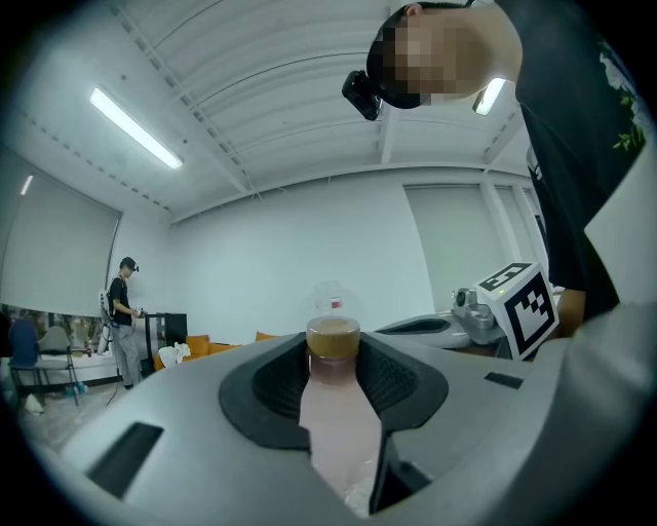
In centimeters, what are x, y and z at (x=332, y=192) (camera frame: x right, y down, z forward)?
(3.8, -97.9, 204.4)

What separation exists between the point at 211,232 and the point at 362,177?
2.571 m

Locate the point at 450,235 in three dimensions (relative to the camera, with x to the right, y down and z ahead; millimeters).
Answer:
(1699, -386, 1852)

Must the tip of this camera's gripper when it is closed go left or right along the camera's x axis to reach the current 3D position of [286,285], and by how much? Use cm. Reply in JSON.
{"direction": "left", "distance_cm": 53.3}

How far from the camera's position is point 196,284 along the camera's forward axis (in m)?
2.083

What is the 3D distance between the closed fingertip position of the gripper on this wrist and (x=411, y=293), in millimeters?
1822

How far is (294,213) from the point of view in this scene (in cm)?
206.4

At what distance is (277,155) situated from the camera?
1.747 metres

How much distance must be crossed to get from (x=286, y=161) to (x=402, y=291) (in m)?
2.233

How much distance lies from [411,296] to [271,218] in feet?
6.863

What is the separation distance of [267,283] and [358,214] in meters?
1.473

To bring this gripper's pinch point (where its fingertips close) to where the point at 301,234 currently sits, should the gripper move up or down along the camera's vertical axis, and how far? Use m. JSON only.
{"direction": "up", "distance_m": 0.423}

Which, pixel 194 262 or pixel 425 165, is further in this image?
pixel 194 262

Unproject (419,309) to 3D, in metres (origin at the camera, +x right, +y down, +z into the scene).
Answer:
(1.029, 0.535, 1.596)

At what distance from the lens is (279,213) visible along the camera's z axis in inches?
82.70

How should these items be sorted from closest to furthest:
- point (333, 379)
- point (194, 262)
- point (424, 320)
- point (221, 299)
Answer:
point (333, 379) → point (424, 320) → point (221, 299) → point (194, 262)

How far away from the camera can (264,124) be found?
4.255 ft

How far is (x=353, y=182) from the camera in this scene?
79.98 inches

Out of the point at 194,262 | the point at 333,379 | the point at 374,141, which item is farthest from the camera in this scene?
the point at 194,262

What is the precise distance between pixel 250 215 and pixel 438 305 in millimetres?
2913

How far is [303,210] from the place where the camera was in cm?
205.2

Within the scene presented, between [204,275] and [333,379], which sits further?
[204,275]

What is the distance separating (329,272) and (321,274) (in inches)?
3.53

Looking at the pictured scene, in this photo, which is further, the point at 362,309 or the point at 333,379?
the point at 362,309

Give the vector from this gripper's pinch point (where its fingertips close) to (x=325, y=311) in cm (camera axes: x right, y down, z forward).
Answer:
(-4.2, 42.4, 136.9)

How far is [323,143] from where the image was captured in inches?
65.06

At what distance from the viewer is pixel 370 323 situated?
1648 mm
